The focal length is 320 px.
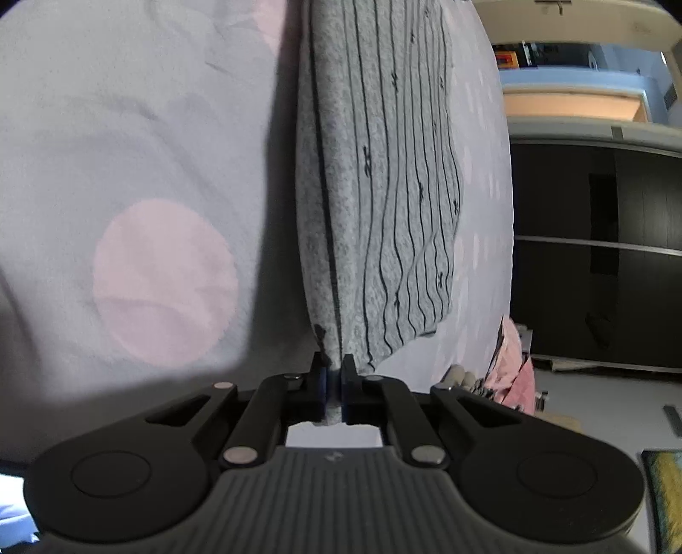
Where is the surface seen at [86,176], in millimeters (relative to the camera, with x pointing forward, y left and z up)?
(79, 87, 38)

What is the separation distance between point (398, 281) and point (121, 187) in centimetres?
19.2

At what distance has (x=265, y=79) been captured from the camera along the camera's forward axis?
0.13 meters

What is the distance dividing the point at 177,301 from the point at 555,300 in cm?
256.3

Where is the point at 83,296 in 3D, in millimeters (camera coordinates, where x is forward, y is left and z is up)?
(82, 86, -4)

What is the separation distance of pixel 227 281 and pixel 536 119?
8.466ft

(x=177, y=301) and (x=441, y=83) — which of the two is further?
(x=441, y=83)

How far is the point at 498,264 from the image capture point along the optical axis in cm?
90.1

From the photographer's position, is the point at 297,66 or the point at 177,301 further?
the point at 297,66

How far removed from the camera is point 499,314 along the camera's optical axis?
107.6 cm

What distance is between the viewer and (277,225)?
16.1 cm

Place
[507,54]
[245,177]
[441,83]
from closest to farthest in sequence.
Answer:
1. [245,177]
2. [441,83]
3. [507,54]

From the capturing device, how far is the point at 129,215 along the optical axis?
0.10m

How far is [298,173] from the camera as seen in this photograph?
0.13 metres

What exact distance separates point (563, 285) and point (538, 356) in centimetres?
60.8

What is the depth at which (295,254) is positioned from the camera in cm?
17.5

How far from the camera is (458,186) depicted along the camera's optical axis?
0.39m

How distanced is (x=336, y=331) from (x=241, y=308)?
4.9 cm

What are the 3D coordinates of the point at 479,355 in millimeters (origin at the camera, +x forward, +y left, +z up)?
(757, -363, -180)

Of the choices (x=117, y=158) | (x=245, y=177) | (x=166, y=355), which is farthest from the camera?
(x=245, y=177)

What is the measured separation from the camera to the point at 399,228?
0.775 feet

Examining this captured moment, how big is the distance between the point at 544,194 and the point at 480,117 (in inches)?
70.75

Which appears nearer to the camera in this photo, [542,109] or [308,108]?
[308,108]
